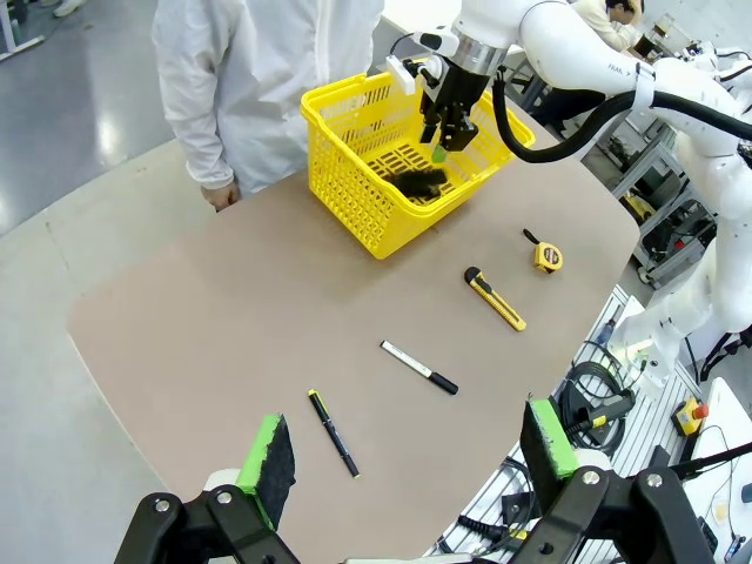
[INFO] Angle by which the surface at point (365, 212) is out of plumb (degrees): 8 deg
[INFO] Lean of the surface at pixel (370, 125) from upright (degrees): 7 deg
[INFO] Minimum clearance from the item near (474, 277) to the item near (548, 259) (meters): 0.13m
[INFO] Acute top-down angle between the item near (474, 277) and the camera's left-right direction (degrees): 44 deg
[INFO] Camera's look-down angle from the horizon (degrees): 57 deg
